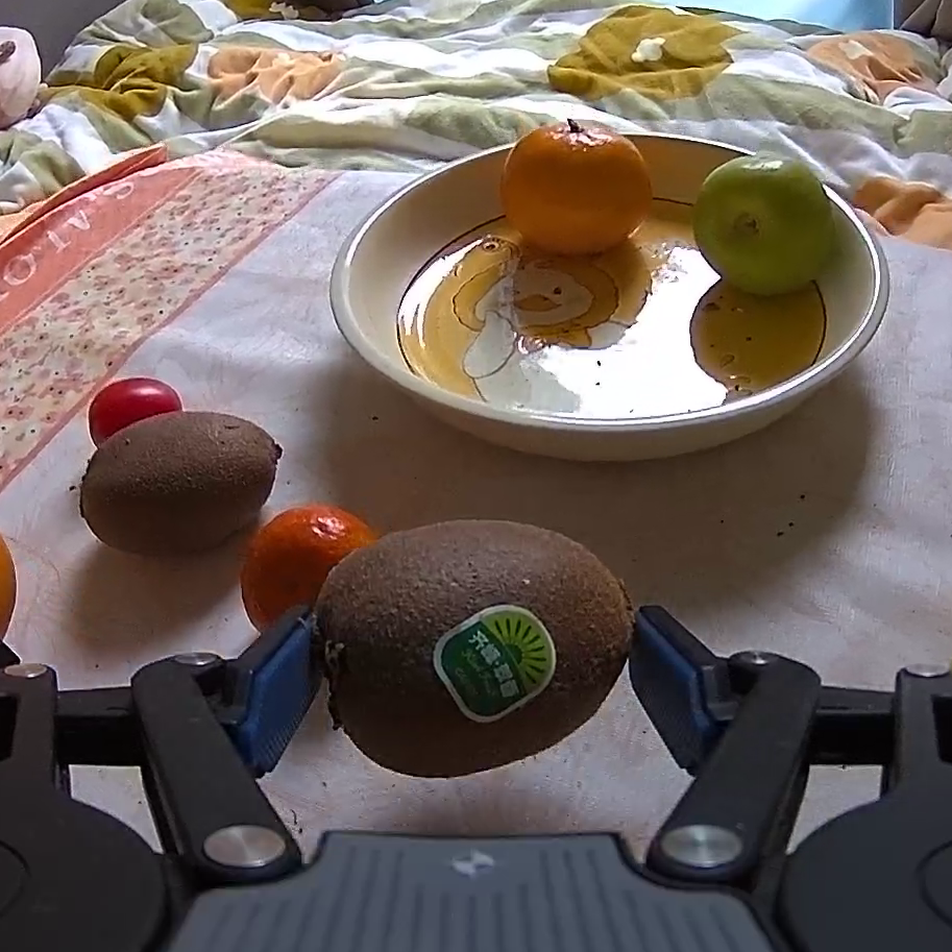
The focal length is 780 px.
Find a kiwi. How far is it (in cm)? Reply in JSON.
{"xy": [476, 647], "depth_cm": 11.8}
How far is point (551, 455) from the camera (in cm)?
22.3
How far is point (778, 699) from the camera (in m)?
0.08
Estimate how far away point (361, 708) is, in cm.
12.0
